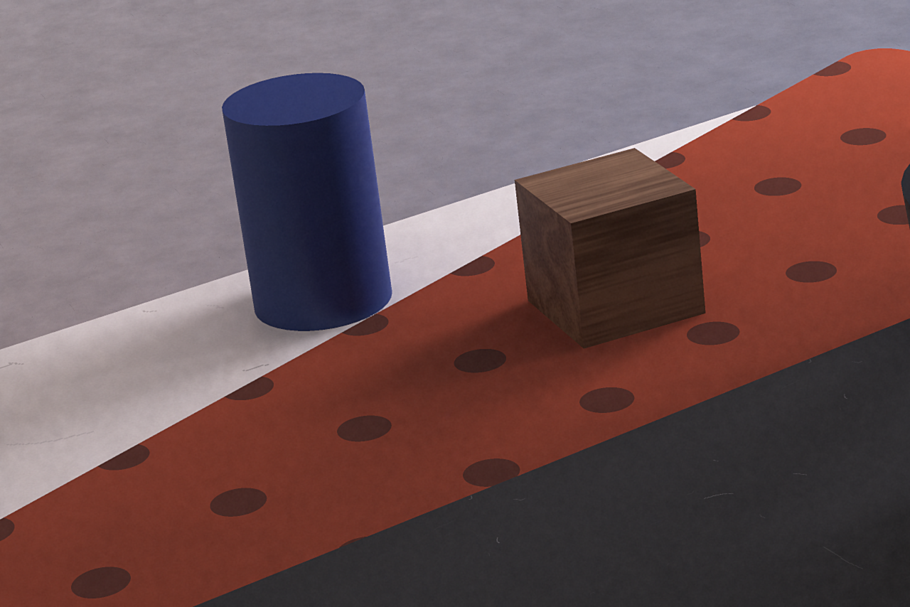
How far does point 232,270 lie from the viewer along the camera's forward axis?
316.7 centimetres

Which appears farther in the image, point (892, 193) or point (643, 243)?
point (892, 193)

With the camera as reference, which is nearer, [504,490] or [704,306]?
[504,490]

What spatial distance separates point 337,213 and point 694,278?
4.51 inches

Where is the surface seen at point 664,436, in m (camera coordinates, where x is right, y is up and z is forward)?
(0.058, -0.037, 0.728)

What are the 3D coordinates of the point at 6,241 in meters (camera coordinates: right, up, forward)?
(-0.575, 0.080, 3.333)

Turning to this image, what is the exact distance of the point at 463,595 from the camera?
0.663 metres

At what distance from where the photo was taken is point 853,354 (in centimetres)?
76.0

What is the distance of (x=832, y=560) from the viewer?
658 mm

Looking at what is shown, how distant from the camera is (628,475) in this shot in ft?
2.329

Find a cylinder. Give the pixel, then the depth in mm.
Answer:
[308, 200], 820 mm

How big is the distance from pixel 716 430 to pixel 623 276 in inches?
3.41

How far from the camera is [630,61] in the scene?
3.674 m

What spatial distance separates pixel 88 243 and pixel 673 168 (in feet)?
7.978

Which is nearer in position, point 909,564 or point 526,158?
point 909,564

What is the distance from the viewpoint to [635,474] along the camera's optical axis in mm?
710

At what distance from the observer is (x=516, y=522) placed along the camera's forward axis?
694mm

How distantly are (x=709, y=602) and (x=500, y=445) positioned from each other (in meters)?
0.121
